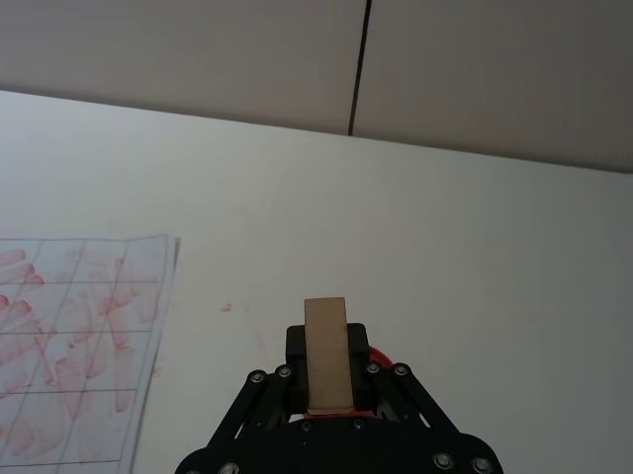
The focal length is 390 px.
distance from camera to the stamp located at (326,354)? Round it. Answer in a sentence.
=> I'd say 6 in.
distance from camera to pixel (296,427)? Round it. Answer in a sentence.
=> I'd say 4 in.
distance from camera to pixel (463,361)? Round it. Answer in a sentence.
=> I'd say 10 in.
distance from camera to pixel (574,58)? Round it. Answer in a sentence.
=> I'd say 14 in.
distance from camera to pixel (462,151)? Round it. Answer in a sentence.
=> I'd say 15 in.
